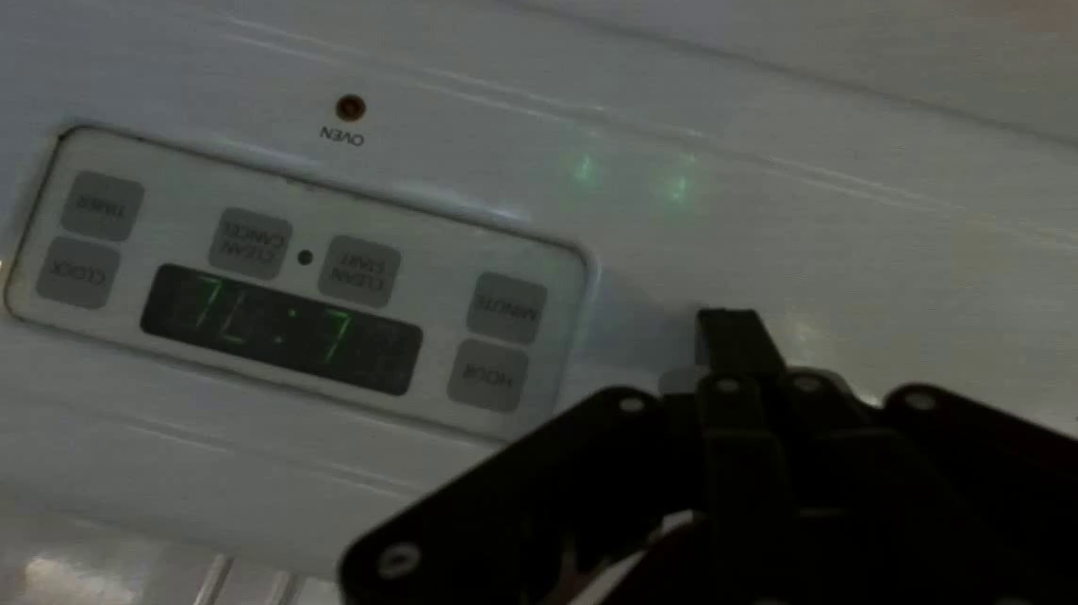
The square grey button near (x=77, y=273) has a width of 1.8 centimetres.
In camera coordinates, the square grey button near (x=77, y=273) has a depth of 17.9 centimetres.
